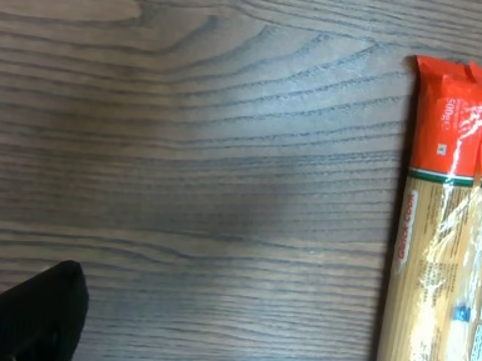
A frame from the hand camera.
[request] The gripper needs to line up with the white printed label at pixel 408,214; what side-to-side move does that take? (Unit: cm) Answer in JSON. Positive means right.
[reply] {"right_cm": 6.6}
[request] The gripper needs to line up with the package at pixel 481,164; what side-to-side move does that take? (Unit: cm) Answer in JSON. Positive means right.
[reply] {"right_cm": 10.3}
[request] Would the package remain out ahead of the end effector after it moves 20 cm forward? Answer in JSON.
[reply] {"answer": false}
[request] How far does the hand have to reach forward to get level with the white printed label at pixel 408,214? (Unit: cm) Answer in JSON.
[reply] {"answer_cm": 12.0}
